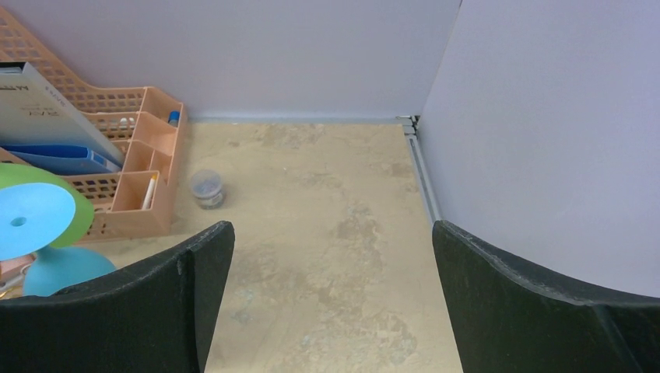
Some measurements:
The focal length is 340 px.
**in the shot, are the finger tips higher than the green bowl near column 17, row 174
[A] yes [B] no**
[B] no

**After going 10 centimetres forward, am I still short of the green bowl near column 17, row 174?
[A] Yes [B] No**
[A] Yes

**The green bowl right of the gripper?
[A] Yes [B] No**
[B] No

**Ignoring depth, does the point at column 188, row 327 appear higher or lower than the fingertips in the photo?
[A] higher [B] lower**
[B] lower

